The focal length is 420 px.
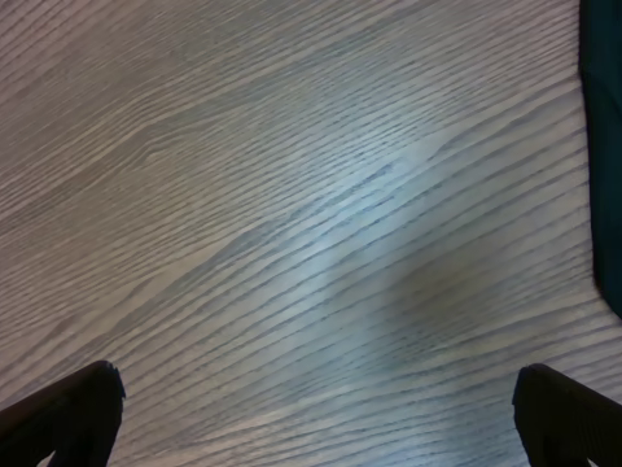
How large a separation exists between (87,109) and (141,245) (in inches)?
4.44

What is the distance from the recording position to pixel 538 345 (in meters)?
0.26

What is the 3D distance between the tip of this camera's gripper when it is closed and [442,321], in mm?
191

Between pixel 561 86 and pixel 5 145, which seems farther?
pixel 5 145

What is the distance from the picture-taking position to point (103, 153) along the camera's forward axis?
31.6 centimetres

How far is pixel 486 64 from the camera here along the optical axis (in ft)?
0.85

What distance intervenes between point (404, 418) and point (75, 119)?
1.052 ft

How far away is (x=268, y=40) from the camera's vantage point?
0.949 ft

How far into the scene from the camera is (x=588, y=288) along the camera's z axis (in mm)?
249

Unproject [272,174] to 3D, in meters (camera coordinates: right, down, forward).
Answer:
(-0.026, -0.040, 0.289)

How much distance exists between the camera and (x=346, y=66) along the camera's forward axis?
27.8cm

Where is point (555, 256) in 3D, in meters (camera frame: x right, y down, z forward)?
(0.149, 0.014, 0.252)

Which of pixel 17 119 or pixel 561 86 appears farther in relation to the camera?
pixel 17 119

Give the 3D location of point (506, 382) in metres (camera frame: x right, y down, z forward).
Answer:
(0.122, 0.093, 0.259)

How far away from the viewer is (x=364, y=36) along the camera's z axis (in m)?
0.28

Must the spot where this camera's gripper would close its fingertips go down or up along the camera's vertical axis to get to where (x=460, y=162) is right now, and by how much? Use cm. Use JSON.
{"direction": "up", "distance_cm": 7.9}

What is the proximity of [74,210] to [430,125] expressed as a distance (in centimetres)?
26.8

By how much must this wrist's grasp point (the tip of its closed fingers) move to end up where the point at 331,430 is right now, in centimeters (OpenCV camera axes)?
(1.2, 9.8, 18.7)

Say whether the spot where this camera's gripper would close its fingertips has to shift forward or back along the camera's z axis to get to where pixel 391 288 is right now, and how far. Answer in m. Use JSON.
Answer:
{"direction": "forward", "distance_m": 0.178}

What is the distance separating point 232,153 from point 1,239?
20.4 centimetres

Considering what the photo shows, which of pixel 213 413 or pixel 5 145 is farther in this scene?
pixel 5 145

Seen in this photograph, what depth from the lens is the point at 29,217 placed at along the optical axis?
33.0 cm

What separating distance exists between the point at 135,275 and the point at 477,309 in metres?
0.24

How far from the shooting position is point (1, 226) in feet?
1.10

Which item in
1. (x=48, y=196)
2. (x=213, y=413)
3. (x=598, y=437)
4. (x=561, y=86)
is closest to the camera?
(x=598, y=437)

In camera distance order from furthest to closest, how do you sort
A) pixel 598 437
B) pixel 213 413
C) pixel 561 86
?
pixel 213 413
pixel 561 86
pixel 598 437

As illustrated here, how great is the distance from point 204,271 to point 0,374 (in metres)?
0.20
